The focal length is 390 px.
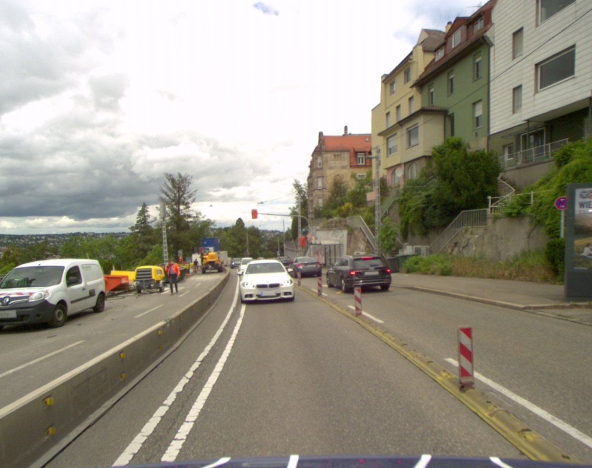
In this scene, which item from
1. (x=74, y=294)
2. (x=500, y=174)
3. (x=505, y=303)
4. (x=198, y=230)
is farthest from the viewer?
(x=198, y=230)

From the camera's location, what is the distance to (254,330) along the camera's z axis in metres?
9.00

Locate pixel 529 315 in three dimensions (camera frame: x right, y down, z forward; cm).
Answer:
(510, 179, 842)

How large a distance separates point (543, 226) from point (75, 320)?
16.9 metres

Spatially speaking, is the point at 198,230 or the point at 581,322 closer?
the point at 581,322

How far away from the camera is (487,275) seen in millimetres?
15510

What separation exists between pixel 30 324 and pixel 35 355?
2.21m

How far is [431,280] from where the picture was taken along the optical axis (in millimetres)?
17216

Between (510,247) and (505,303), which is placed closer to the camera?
(505,303)

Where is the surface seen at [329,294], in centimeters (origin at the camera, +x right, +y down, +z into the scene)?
(137, 245, 1554)

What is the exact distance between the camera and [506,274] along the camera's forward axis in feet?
47.8

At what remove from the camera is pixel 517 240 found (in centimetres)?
1653

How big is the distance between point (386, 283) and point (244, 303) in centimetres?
491

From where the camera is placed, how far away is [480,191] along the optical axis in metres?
20.6

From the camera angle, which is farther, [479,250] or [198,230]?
[198,230]

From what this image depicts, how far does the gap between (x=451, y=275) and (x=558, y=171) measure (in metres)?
5.99

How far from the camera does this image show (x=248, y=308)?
12692 mm

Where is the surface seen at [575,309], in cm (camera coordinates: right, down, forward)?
(600, 163, 828)

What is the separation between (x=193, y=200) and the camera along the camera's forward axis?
225 ft

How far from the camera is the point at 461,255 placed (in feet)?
66.4

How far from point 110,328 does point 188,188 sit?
61134mm

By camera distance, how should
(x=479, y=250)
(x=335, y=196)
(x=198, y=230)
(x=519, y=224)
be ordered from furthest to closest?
(x=198, y=230)
(x=335, y=196)
(x=479, y=250)
(x=519, y=224)

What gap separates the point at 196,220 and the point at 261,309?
67.0m
